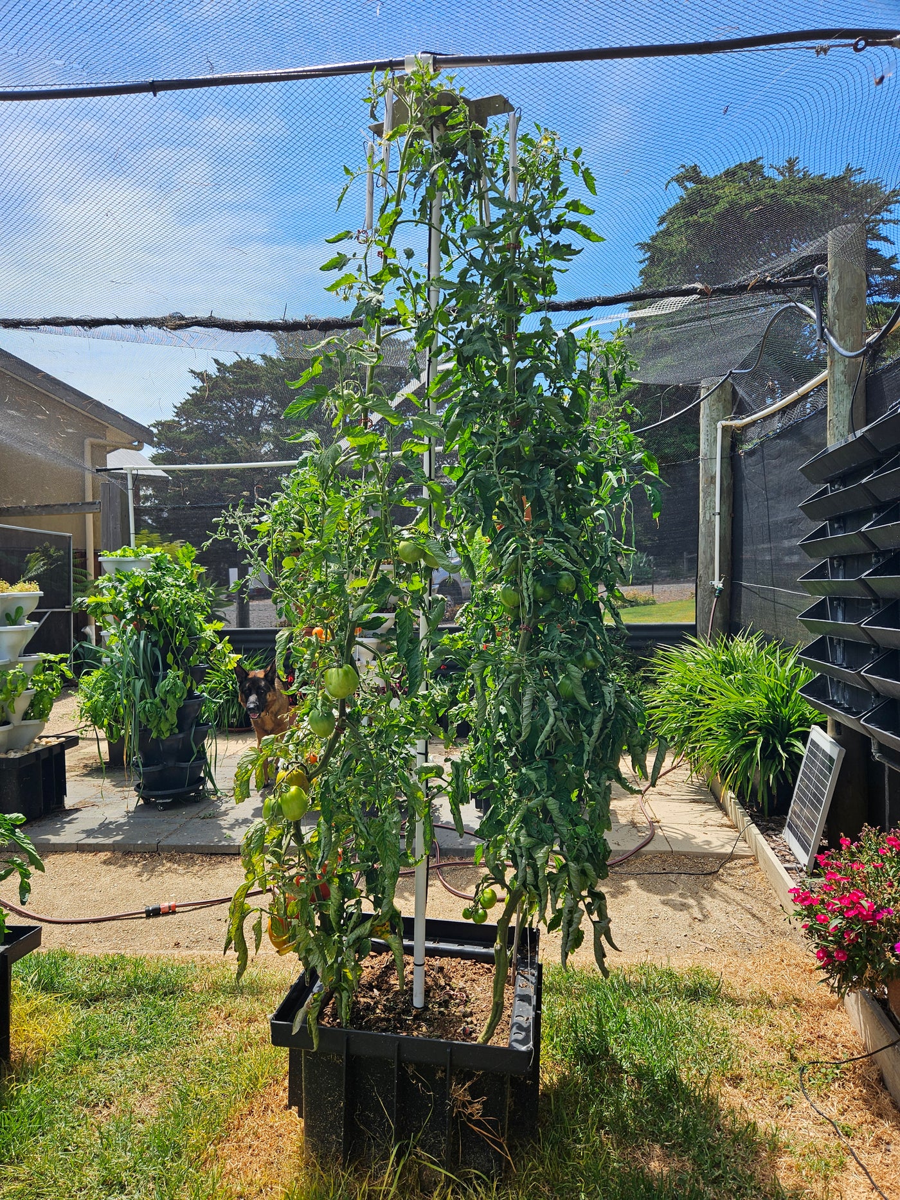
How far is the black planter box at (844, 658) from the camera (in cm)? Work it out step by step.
Endpoints: (799, 658), (879, 649)
Physical size ≈ 24.3 cm
Apparent size = √((879 − 799)² + (658 − 649)²) = 81 px
Focal length ≈ 790 px
Depth = focal length × physical size / apparent size = 790 × 24.3 / 81 = 237.0 cm
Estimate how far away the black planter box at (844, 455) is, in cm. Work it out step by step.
Endpoints: (803, 474), (871, 443)
Physical size ≈ 21.3 cm
Apparent size = √((871 − 803)² + (474 − 443)²) = 75 px
Depth = focal length × physical size / apparent size = 790 × 21.3 / 75 = 224.4 cm
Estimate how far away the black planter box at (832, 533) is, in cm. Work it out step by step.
Endpoints: (798, 546), (875, 513)
Physical size ≈ 24.4 cm
Apparent size = √((875 − 798)² + (546 − 513)²) = 84 px
Depth = focal length × physical size / apparent size = 790 × 24.4 / 84 = 229.5 cm
